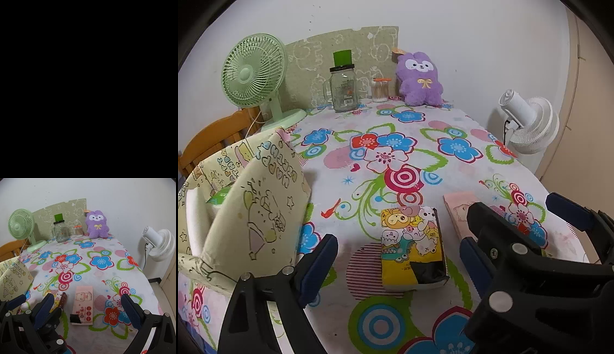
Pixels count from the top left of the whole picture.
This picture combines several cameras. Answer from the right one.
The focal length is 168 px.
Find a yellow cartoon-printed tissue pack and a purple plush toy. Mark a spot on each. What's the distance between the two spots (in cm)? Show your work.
Yellow cartoon-printed tissue pack: pixel (412, 245), depth ≈ 12.5 cm
Purple plush toy: pixel (420, 81), depth ≈ 41.2 cm
Difference in the image plane ≈ 36.2 cm
Depth difference = 41.2 - 12.5 = 28.7 cm
Total distance = √(difference in the image plane² + depth difference²) = √(36.2² + 28.7²) = 46.2 cm
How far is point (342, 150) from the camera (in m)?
0.271
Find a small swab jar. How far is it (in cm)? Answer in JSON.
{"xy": [381, 90], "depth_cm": 45.8}
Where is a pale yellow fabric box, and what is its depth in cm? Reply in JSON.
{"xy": [254, 207], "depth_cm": 8.4}
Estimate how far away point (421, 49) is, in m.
0.434
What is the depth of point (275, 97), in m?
0.351
